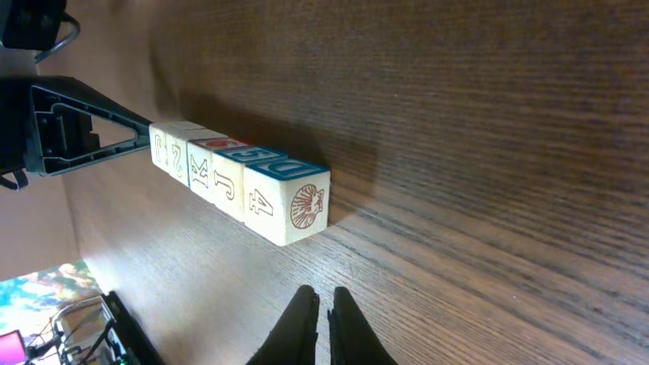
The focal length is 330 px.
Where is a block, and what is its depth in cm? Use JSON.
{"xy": [287, 184], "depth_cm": 13.7}
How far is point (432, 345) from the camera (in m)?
0.133
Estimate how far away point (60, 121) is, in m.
0.230
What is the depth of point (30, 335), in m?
1.986
